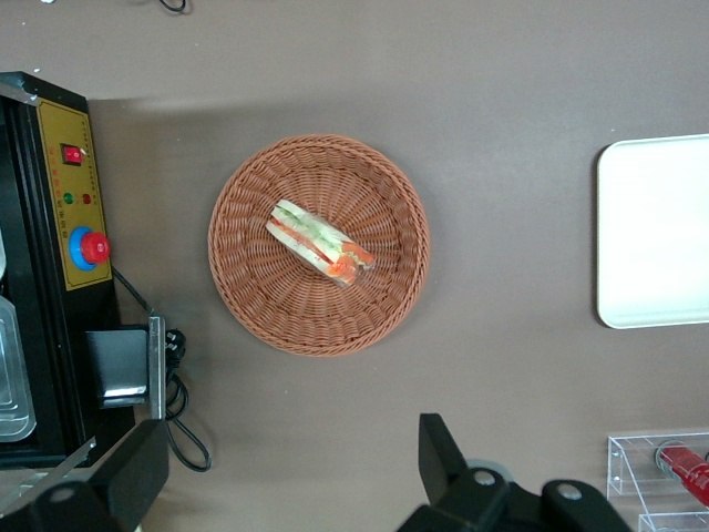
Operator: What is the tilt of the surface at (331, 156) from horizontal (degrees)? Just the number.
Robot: 60
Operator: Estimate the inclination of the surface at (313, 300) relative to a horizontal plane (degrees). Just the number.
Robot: 0
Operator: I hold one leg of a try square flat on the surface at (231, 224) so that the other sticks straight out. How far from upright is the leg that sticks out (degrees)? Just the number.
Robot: 56
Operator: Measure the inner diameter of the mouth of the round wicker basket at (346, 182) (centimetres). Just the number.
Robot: 27.5
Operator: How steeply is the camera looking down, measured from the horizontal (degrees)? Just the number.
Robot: 82
